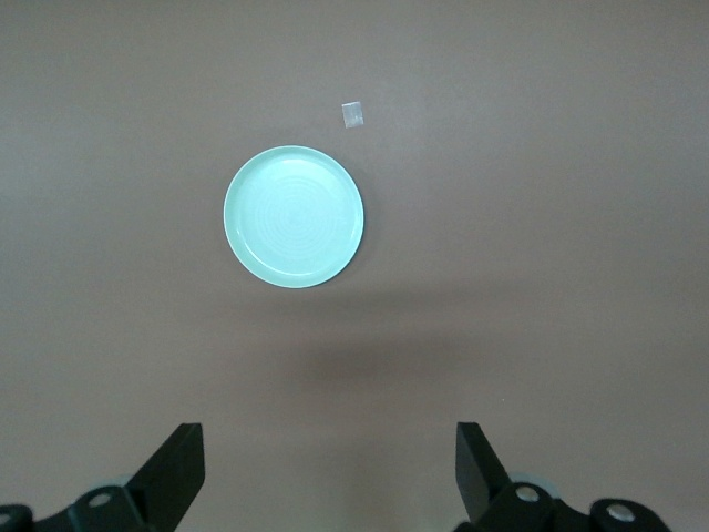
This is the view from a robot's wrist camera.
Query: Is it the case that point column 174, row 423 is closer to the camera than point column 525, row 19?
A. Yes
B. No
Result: B
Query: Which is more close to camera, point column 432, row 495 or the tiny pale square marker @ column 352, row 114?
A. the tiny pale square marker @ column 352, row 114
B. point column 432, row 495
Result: A
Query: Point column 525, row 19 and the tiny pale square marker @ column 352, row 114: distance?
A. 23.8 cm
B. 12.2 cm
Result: A
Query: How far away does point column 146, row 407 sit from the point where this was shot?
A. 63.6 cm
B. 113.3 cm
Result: A
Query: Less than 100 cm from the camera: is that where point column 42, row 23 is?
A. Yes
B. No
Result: A
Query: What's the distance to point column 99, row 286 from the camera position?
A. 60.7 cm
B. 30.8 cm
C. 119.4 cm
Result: A
